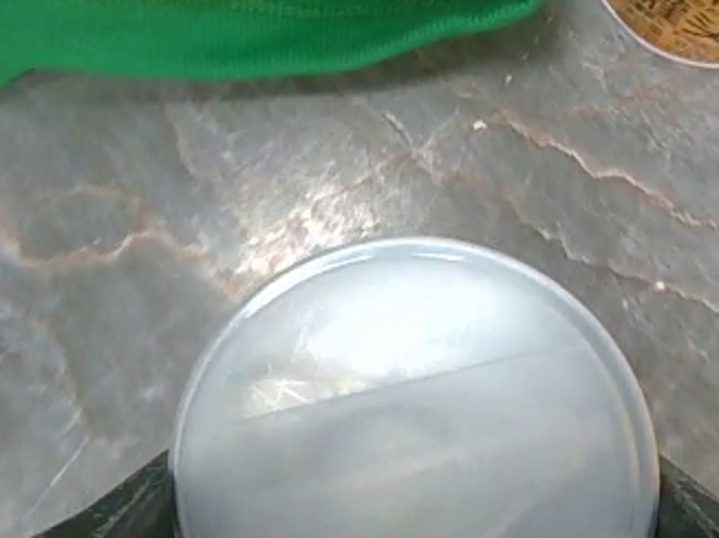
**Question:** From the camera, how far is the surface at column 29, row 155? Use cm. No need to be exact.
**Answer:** 24 centimetres.

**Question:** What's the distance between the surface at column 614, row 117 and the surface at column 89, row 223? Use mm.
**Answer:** 142 millimetres.

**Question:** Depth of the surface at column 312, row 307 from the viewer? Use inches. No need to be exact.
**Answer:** 5 inches.

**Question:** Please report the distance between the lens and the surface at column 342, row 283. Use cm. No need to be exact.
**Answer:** 12 centimetres.

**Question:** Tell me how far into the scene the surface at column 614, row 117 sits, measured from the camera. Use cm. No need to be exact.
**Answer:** 23 centimetres.

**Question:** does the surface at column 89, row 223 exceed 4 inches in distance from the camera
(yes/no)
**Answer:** Yes.

